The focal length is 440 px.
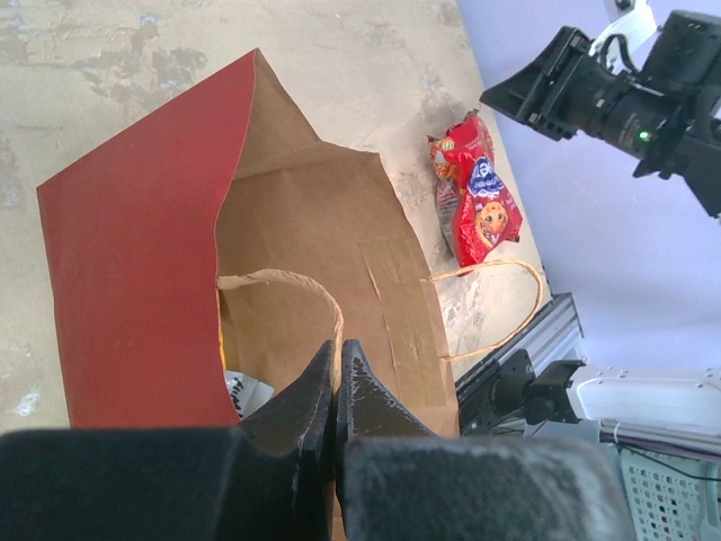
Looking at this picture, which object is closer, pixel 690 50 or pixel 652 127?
pixel 690 50

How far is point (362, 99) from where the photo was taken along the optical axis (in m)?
0.615

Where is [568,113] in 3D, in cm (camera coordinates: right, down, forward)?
(21.6, -17.2, 46.5)

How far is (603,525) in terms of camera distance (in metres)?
0.029

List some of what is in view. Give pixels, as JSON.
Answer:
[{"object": "string handle", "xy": [282, 276]}]

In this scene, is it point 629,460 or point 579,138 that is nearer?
point 579,138

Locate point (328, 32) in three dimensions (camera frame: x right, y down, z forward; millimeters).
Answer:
(-52, -330, 593)

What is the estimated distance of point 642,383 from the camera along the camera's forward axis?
0.511m

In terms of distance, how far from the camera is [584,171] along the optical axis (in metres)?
0.772

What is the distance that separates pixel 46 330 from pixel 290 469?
428 millimetres

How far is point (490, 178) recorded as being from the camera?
2.041 ft

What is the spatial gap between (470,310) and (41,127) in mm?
591

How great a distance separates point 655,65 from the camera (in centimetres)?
38.2

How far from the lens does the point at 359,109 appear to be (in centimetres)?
61.2

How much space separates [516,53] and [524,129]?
0.132 meters

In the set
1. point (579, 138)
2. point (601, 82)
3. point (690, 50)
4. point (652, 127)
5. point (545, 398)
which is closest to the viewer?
point (690, 50)

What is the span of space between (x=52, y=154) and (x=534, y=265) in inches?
29.95

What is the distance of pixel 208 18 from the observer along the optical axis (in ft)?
1.615
